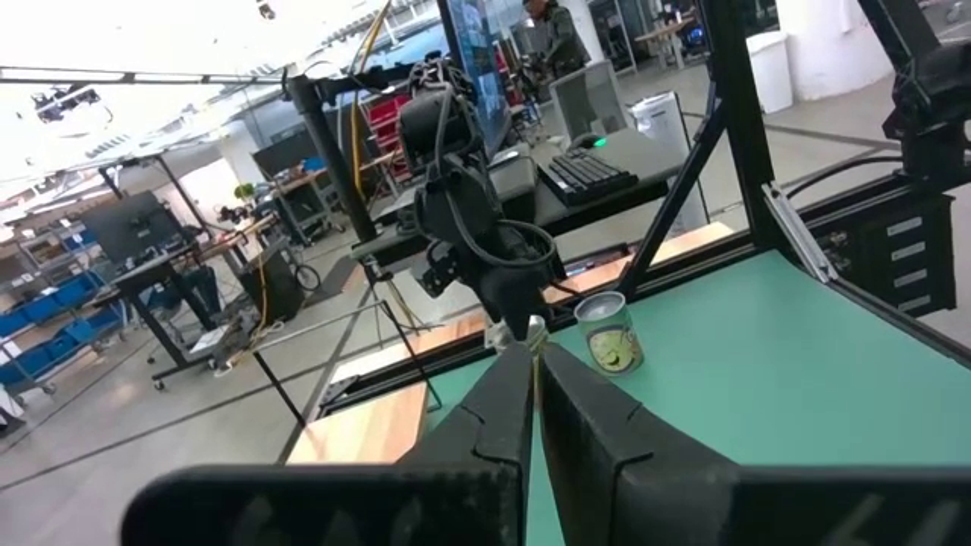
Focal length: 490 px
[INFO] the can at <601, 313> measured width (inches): 2.2
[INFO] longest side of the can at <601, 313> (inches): 3.9
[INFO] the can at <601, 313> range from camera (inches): 23.5
